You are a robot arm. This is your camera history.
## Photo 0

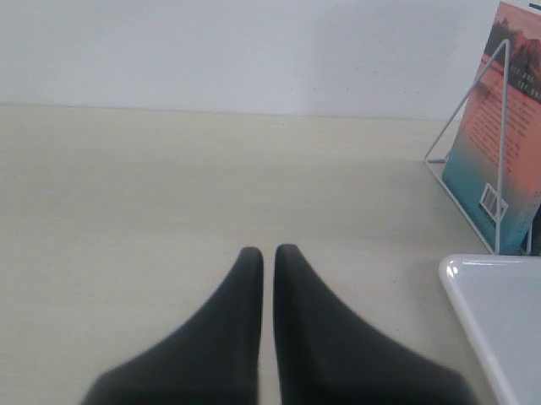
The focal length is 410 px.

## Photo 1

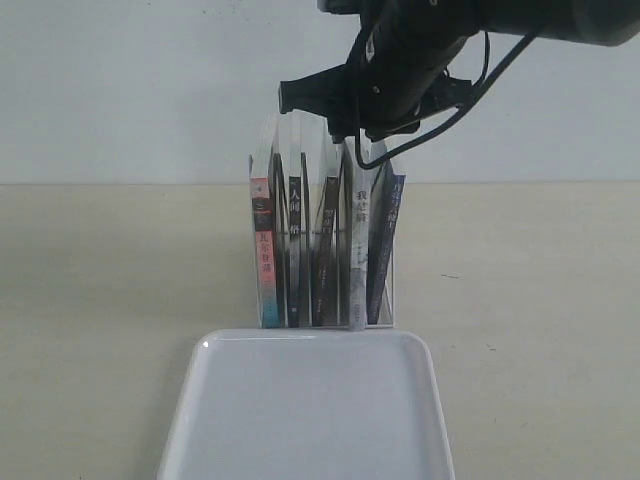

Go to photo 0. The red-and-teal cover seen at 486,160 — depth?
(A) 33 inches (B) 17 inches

B

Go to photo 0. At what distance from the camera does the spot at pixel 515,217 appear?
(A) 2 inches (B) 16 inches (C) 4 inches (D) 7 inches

B

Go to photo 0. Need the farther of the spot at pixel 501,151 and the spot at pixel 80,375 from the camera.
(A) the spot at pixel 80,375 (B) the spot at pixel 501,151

B

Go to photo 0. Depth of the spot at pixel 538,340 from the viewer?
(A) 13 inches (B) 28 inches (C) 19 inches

A

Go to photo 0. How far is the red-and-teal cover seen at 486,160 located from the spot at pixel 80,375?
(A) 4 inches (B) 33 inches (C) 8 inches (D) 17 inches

D

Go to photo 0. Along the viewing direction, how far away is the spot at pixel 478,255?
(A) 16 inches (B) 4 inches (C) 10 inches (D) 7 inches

A

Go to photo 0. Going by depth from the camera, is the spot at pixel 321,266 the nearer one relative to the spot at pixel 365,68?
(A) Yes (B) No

A

